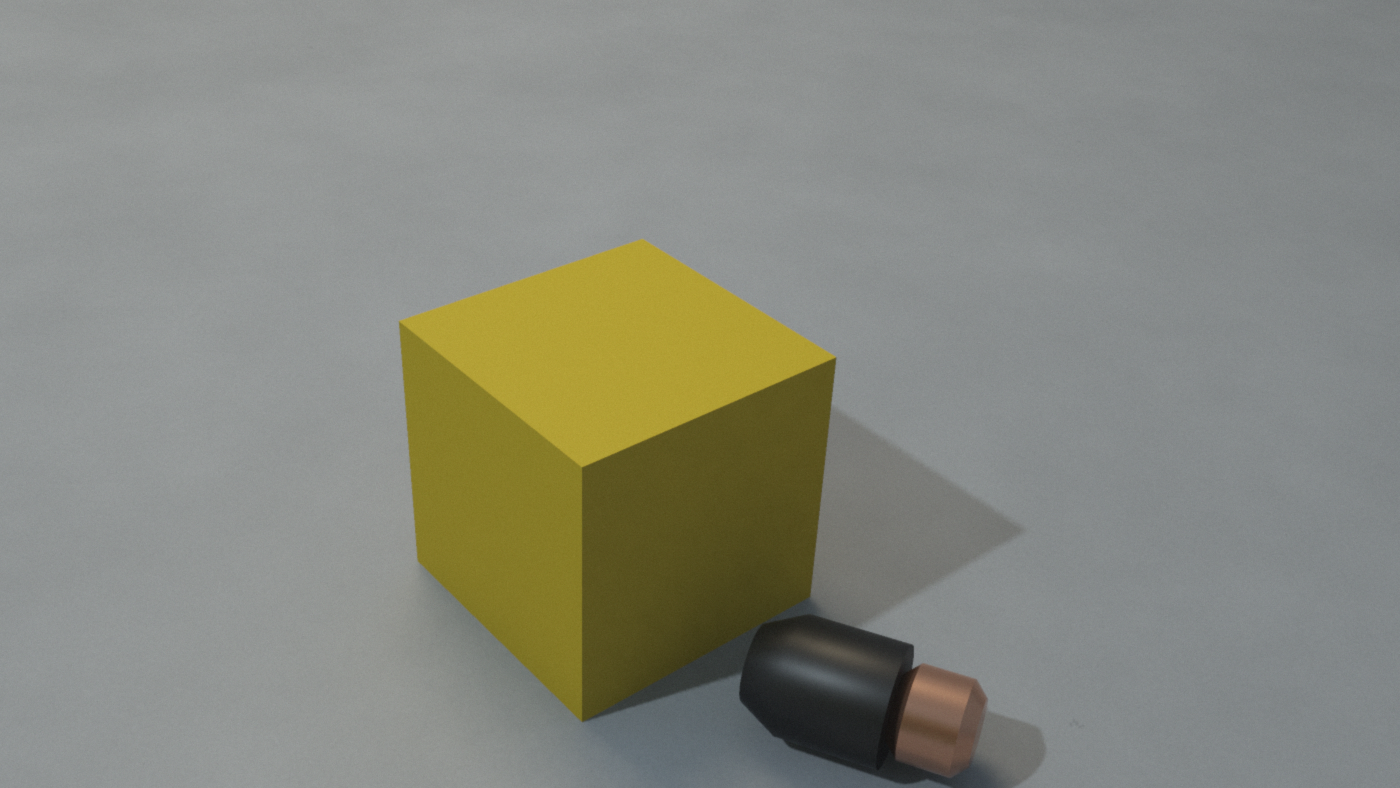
**Along the optical axis, what's the offset from point [891, 692] to point [502, 276]? (Unit: millimetres)**
149

**Tell me if the plug at [860, 696] is nearer to the camera than 120 mm.**
no

**checking depth order, point [76, 50] or the cube at [615, 466] nearer the camera?**
cube at [615, 466]

